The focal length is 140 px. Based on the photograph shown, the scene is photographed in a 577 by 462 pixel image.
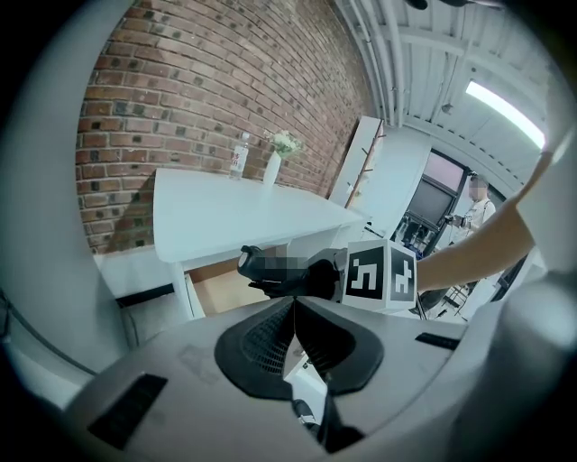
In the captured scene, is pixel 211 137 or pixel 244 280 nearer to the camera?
pixel 244 280

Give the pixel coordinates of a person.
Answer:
(475, 207)

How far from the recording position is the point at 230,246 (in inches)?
7.41

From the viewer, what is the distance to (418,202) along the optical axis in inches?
86.14

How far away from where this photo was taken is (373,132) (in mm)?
1288

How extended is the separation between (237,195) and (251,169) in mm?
450

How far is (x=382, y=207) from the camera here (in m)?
2.356

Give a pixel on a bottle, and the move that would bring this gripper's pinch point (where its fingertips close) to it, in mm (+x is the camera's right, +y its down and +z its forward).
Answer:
(237, 154), offset (-253, -393, 429)

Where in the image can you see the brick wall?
[198, 81]

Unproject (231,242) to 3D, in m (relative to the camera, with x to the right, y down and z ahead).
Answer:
(-0.092, 0.017, 0.194)

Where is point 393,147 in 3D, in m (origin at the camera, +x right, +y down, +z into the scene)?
(1.966, -1.622, 2.049)

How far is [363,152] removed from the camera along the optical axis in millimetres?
1408

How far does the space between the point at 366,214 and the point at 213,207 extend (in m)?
1.606

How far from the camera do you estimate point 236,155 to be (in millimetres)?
540

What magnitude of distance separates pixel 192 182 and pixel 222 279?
329mm

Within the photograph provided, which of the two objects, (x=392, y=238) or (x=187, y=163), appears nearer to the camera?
(x=187, y=163)

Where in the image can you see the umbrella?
[279, 270]

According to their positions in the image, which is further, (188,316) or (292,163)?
(292,163)

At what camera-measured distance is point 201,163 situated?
1.779 feet

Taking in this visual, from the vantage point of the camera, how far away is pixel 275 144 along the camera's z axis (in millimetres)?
677

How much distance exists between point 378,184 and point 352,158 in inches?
48.81
